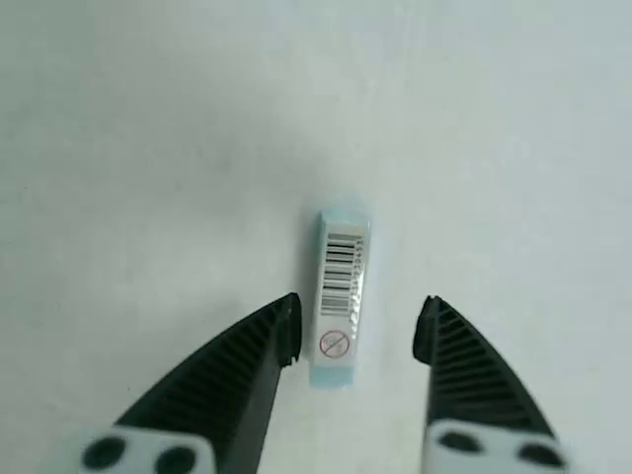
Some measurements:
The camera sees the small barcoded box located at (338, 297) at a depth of 0.16 m.
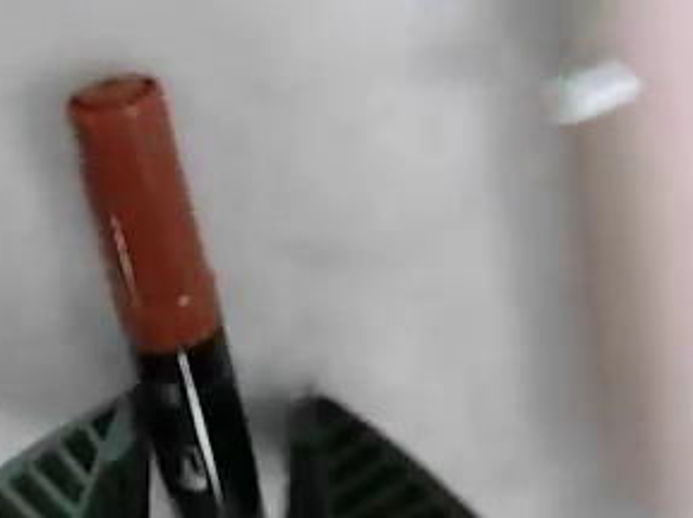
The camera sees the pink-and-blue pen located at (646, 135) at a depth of 0.12 m.
